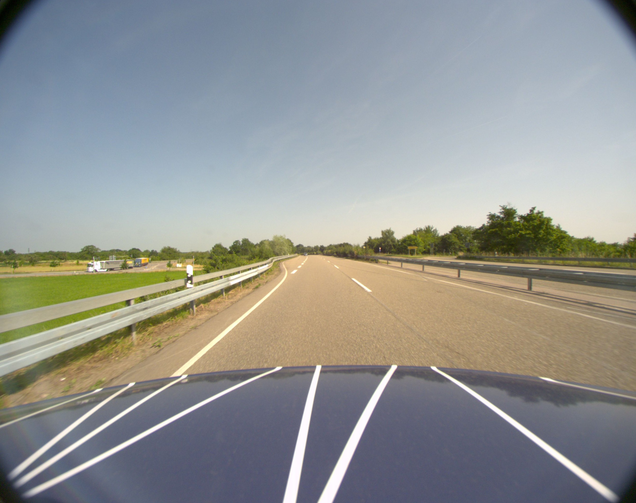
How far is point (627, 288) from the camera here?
518 cm

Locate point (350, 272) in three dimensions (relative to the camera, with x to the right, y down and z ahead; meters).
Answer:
(2.34, 1.39, 16.97)

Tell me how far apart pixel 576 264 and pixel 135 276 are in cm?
9378

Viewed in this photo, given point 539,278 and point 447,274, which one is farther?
point 447,274

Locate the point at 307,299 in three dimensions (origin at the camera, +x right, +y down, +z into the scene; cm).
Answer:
(-41, 158, 772)

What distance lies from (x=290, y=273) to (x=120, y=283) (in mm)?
58487

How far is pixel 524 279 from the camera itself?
7.84 meters

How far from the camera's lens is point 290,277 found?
14.7 m

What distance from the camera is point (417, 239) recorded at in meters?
58.2

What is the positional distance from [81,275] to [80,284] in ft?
89.7

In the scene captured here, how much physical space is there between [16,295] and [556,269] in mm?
72868

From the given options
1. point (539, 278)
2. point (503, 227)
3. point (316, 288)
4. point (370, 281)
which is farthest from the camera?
point (503, 227)

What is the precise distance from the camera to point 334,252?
250 ft

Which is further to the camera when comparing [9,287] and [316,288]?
[9,287]

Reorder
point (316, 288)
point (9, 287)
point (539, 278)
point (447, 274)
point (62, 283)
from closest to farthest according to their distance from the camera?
point (539, 278), point (316, 288), point (447, 274), point (9, 287), point (62, 283)

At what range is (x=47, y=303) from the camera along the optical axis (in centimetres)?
3116

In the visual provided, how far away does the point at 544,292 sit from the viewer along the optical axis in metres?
9.24

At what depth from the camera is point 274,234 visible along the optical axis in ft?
214

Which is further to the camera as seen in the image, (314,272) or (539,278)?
(314,272)

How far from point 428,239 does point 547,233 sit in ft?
160

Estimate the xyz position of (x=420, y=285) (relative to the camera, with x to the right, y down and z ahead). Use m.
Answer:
(4.54, 1.39, 10.02)

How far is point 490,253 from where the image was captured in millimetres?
36648

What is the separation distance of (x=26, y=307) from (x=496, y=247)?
221 ft
